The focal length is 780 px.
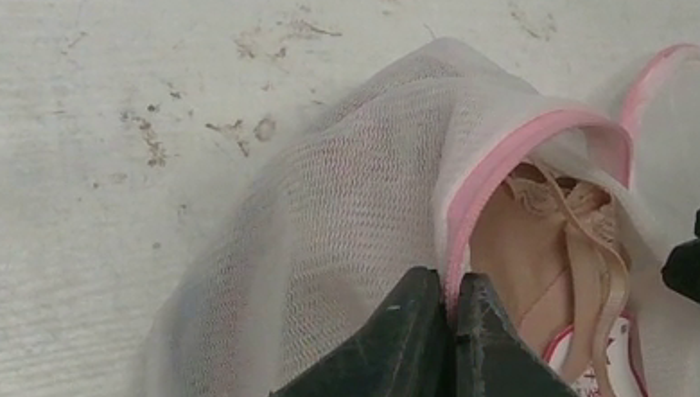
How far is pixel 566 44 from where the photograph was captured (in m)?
0.349

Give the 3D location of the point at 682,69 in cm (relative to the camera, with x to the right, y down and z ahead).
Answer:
(16.3, -6.4, 36.1)

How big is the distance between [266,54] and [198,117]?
37 millimetres

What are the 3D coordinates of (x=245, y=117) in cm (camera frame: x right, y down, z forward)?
(-3.6, -2.9, 28.5)

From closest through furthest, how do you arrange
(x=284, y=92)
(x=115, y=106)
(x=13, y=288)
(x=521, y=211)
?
(x=521, y=211) < (x=13, y=288) < (x=115, y=106) < (x=284, y=92)

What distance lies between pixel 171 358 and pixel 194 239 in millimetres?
40

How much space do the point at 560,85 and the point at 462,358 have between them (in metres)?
0.262

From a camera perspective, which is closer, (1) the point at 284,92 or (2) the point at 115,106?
(2) the point at 115,106

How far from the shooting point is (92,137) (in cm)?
26.6

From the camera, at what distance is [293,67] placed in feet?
0.978

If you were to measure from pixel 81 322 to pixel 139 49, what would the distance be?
3.73 inches

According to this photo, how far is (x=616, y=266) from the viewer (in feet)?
0.717

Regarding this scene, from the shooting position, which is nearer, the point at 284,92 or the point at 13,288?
the point at 13,288

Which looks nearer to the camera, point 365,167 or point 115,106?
point 365,167

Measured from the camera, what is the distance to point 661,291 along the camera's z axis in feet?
0.740

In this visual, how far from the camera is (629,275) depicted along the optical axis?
22.5cm

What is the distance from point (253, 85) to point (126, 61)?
4.3 centimetres

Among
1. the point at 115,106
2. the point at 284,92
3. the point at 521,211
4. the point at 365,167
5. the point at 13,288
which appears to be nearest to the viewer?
the point at 365,167

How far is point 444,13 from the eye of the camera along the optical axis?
33.1 cm

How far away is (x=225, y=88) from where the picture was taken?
0.939ft

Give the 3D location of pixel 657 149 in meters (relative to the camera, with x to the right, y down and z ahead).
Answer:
(0.141, -0.022, 0.340)

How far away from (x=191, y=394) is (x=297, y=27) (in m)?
0.144

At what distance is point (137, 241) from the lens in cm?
25.9
